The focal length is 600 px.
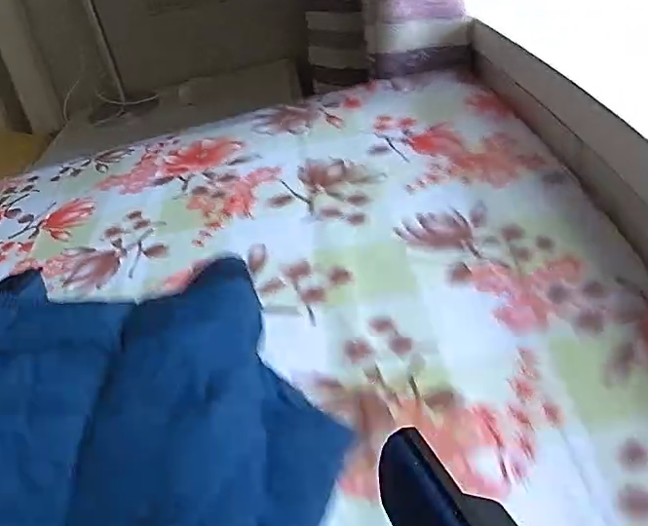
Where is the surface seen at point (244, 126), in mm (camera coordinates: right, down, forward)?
(-75, -135, 577)

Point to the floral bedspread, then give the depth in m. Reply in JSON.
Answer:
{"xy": [498, 318], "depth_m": 0.315}

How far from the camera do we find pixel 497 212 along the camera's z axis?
0.393 meters

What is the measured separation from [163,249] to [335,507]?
24.0 centimetres

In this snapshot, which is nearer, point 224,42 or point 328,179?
point 328,179

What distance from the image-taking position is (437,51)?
58.2 centimetres

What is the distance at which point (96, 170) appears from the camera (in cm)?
55.3

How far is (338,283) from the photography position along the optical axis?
357 mm

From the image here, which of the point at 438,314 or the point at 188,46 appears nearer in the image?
the point at 438,314

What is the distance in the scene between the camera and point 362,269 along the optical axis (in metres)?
0.366

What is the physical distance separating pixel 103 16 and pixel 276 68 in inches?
15.24

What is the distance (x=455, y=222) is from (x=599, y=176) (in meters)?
0.108

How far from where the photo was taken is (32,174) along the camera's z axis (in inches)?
22.81

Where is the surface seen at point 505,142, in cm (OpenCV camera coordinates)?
(15.1, -9.6, 46.8)

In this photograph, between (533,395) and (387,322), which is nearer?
(533,395)

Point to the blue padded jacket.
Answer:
(59,464)

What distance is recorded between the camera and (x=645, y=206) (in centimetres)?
31.8

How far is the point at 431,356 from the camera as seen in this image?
301 millimetres

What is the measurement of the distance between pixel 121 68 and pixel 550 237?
1103 mm
